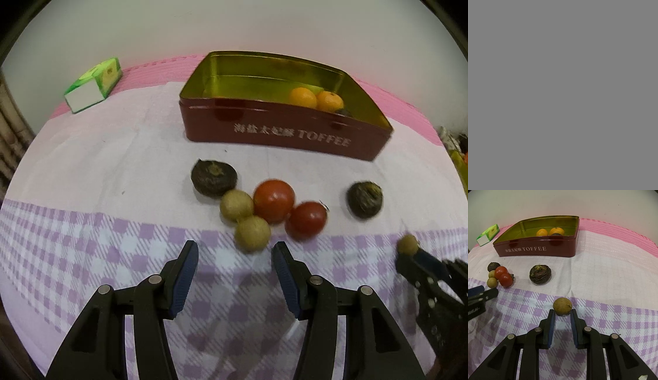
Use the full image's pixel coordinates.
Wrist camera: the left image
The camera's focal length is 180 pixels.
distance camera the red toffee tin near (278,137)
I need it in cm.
Roughly 16.2 cm.

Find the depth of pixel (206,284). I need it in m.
Looks like 0.111 m.

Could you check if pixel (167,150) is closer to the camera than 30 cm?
Yes

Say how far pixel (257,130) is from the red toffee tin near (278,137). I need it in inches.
Around 0.8 in, point to point.

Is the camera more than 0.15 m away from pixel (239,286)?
No

